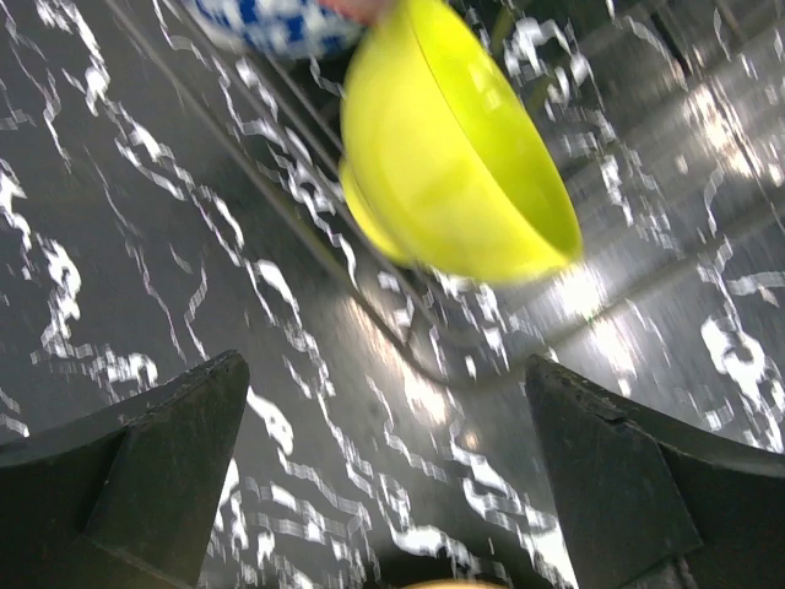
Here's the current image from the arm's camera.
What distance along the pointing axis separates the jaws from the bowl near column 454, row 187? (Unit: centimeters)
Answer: 2.8 cm.
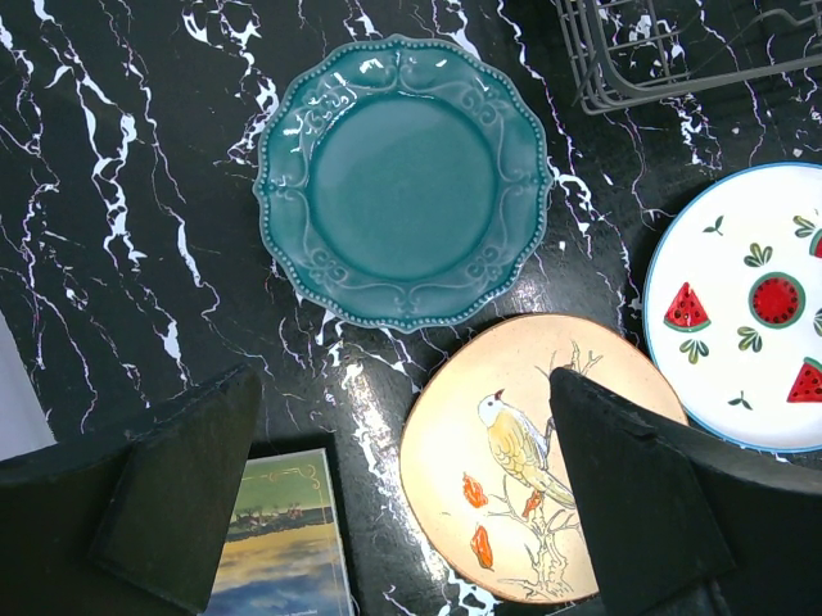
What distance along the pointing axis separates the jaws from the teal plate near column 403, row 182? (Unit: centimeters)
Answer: 22.5 cm.
